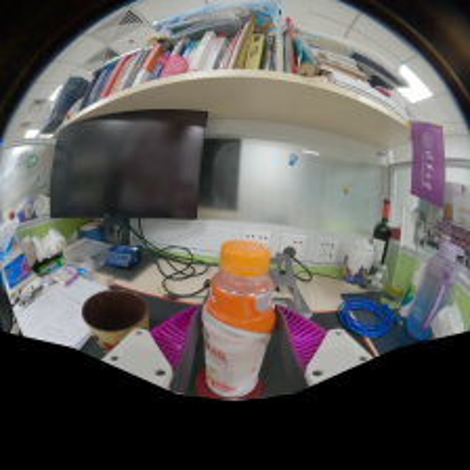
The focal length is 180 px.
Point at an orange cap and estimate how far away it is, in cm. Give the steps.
Position in the image: (244, 259)
Edges: (221, 259), (269, 259)
Span in pixels = 269 - 221 = 48 px
True span ≈ 3.3 cm
Depth = focal length × true span / span in pixels = 180 × 3.3 / 48 = 12.4 cm
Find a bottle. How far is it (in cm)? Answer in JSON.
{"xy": [238, 317], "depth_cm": 12.2}
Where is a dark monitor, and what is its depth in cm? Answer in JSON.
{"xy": [135, 164], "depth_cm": 42.7}
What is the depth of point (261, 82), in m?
0.268
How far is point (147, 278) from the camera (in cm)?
45.2
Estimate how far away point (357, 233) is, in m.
0.538
